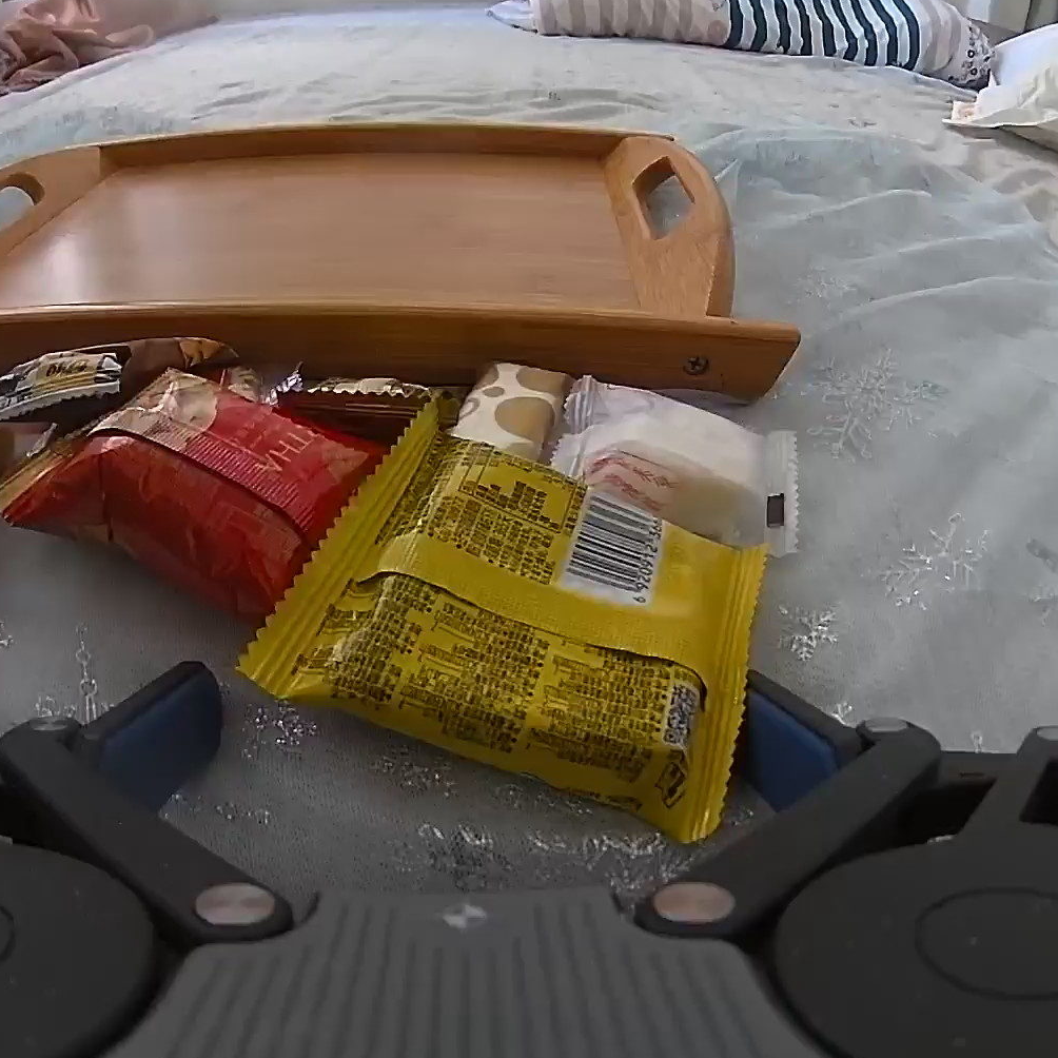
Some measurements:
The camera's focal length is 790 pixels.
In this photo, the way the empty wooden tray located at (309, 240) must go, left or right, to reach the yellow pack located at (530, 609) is right.
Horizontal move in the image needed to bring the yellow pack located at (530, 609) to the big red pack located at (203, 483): left.
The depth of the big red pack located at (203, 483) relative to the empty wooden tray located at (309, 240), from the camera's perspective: closer.
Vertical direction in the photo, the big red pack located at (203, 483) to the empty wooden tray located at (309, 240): up.
